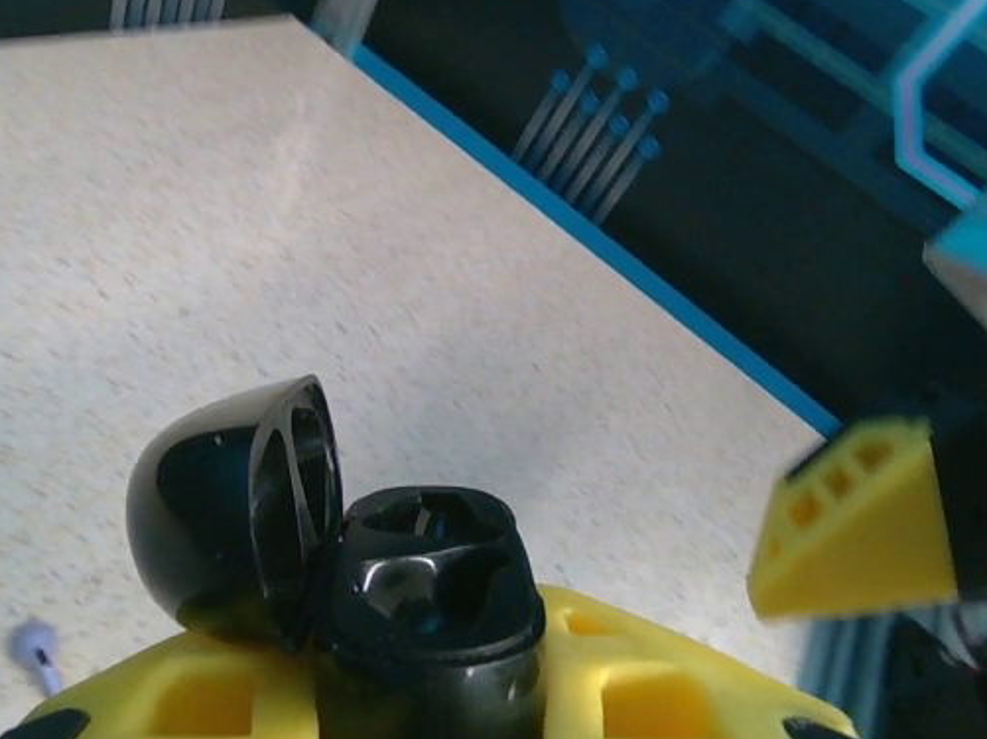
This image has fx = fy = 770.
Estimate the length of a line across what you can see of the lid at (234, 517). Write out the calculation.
Physical size ≈ 2.3 cm
Endpoints: (223, 401), (247, 638)
Size in pixels = √((247 - 223)² + (638 - 401)²) = 238 px
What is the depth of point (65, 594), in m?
0.32
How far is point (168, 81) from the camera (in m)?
0.63
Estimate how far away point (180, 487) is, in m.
0.07
